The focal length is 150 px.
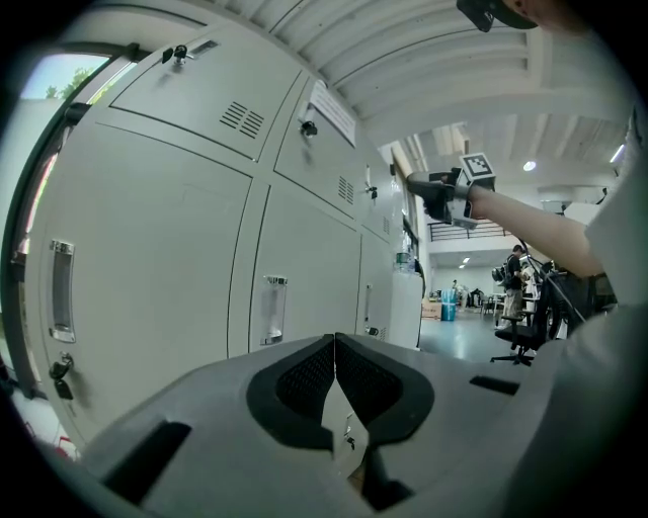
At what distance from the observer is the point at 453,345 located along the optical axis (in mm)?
1805

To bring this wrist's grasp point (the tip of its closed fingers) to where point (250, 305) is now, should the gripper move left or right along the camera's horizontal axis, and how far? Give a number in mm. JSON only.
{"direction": "left", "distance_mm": 117}

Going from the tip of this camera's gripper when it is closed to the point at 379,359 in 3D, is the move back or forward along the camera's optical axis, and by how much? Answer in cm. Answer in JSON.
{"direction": "back", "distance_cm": 3.9}

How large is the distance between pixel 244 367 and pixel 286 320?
0.187 m

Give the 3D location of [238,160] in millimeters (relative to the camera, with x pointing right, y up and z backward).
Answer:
(-133, 148, -186)

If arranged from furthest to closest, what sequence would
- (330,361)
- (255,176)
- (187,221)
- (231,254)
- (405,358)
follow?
(255,176)
(231,254)
(187,221)
(330,361)
(405,358)

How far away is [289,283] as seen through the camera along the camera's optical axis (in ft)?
0.821

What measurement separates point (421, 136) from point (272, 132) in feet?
16.494

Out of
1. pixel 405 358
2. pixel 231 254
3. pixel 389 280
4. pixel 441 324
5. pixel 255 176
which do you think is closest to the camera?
pixel 405 358

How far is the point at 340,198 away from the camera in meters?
0.372

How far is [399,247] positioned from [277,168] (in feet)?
2.474

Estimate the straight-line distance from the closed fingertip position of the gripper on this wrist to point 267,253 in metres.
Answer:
0.163

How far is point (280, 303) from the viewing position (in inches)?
9.32

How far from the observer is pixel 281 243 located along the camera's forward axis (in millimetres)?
244

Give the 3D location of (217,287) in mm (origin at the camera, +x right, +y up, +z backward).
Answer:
(-139, -36, -168)

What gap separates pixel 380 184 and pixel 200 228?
64.1 centimetres

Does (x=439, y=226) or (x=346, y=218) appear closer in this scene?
(x=346, y=218)

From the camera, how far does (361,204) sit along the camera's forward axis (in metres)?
0.455

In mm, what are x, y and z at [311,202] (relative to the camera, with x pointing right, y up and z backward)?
(-32, 114, -296)

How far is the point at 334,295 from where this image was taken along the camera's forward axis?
1.106ft

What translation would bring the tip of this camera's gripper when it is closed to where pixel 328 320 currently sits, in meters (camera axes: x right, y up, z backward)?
(-0.006, -0.078, -0.208)

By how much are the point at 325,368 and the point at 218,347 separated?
0.165 metres

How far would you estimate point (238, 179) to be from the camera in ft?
0.618

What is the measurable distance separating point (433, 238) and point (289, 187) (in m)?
5.986

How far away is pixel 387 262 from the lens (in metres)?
0.592

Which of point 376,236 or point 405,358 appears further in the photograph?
point 376,236

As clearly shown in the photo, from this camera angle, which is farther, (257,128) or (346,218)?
(346,218)
